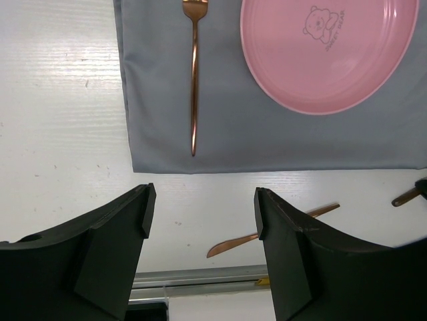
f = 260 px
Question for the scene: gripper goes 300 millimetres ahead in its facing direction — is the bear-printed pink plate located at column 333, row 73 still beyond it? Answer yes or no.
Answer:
No
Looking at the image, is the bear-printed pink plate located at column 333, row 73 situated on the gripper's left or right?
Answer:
Right
